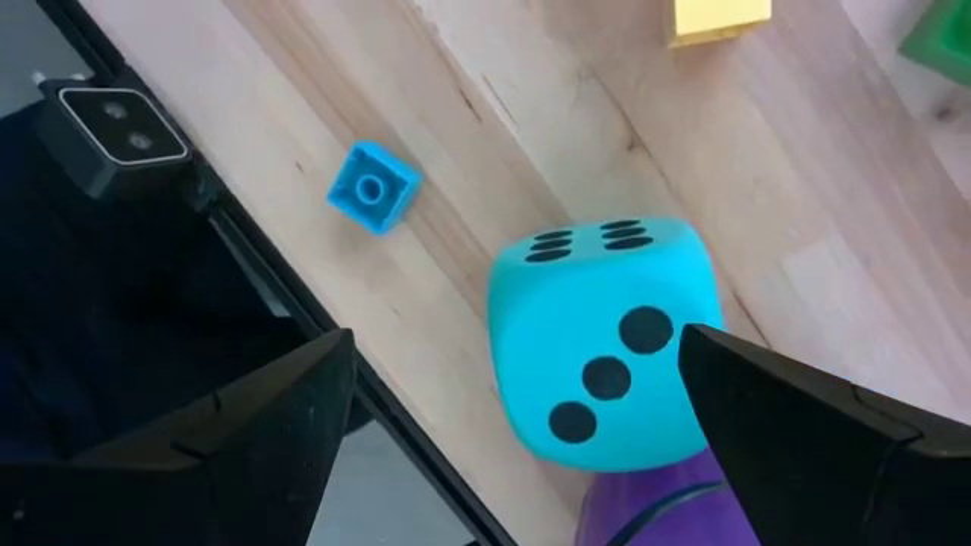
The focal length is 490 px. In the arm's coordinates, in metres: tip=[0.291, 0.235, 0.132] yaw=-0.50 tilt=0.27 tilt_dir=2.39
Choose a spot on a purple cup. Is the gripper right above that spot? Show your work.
Purple cup: at (700, 517)
Where the gripper would land: (560, 277)
Gap right in the image ≈ 0.050 m
Gap up in the image ≈ -0.071 m
Image right, in the arm's axes = (cos(yaw), sin(yaw)) = (cos(-0.50), sin(-0.50)) = (0.878, -0.479)
Image up, in the arm's axes = (-sin(yaw), cos(yaw)) = (0.479, 0.878)
Move = gap right * image right + gap up * image up = 0.050 * (0.878, -0.479) + (-0.071) * (0.479, 0.878) = (0.010, -0.086) m
Target = tip + move = (0.291, 0.235) + (0.010, -0.086) = (0.301, 0.149) m
Length of the move = sqrt(0.010^2 + (-0.086)^2) = 0.087 m
Lined up (within 0.02 m)? 0.087 >= 0.02, so no
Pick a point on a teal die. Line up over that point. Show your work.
Teal die: at (601, 287)
Where the gripper would land: (560, 277)
Gap right in the image ≈ 0.013 m
Gap up in the image ≈ -0.002 m
Image right, in the arm's axes = (cos(yaw), sin(yaw)) = (cos(-0.50), sin(-0.50)) = (0.878, -0.479)
Image up, in the arm's axes = (-sin(yaw), cos(yaw)) = (0.479, 0.878)
Move = gap right * image right + gap up * image up = 0.013 * (0.878, -0.479) + (-0.002) * (0.479, 0.878) = (0.010, -0.008) m
Target = tip + move = (0.291, 0.235) + (0.010, -0.008) = (0.301, 0.227) m
Length of the move = sqrt(0.010^2 + (-0.008)^2) = 0.013 m
Lined up to begin with (within 0.02 m)? 0.013 < 0.02, so yes
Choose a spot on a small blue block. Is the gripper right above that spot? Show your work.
Small blue block: at (372, 191)
Where the gripper would land: (560, 277)
Gap right in the image ≈ -0.096 m
Gap up in the image ≈ 0.017 m
Image right, in the arm's axes = (cos(yaw), sin(yaw)) = (cos(-0.50), sin(-0.50)) = (0.878, -0.479)
Image up, in the arm's axes = (-sin(yaw), cos(yaw)) = (0.479, 0.878)
Move = gap right * image right + gap up * image up = -0.096 * (0.878, -0.479) + 0.017 * (0.479, 0.878) = (-0.076, 0.061) m
Target = tip + move = (0.291, 0.235) + (-0.076, 0.061) = (0.215, 0.296) m
Length of the move = sqrt((-0.076)^2 + 0.061^2) = 0.097 m
Lined up (within 0.02 m)? 0.097 >= 0.02, so no
